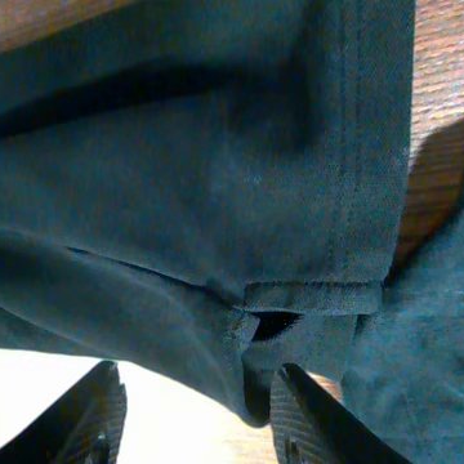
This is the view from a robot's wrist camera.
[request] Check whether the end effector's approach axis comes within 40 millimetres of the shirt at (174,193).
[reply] yep
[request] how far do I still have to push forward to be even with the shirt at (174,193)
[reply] roughly 8.0 centimetres
